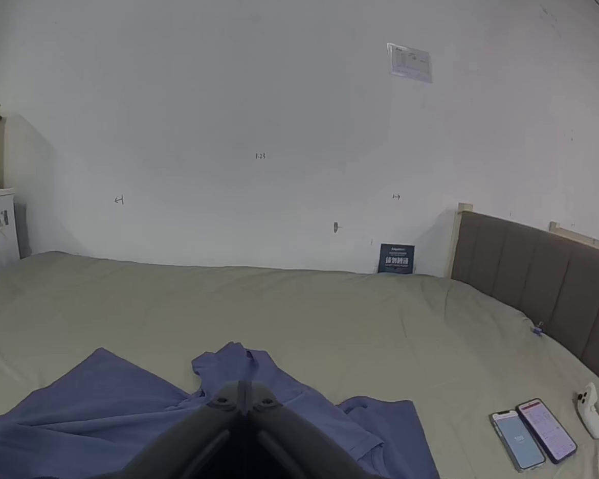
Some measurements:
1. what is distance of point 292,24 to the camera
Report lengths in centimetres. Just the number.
105.7
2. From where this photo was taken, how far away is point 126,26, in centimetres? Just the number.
95.4
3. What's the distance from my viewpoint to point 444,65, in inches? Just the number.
45.5
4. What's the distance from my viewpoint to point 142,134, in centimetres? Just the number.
107.6
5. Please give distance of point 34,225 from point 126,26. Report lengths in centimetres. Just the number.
111.2
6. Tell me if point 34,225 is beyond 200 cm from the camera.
No
